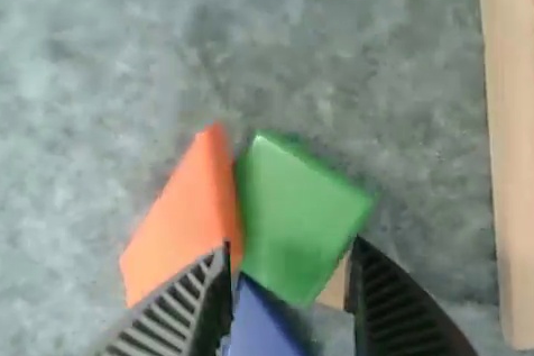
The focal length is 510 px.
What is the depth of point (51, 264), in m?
0.145
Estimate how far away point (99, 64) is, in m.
0.130
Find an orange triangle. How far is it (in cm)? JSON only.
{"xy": [193, 217], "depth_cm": 12.6}
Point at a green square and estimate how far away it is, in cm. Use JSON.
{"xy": [303, 212], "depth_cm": 12.4}
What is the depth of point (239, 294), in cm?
14.1
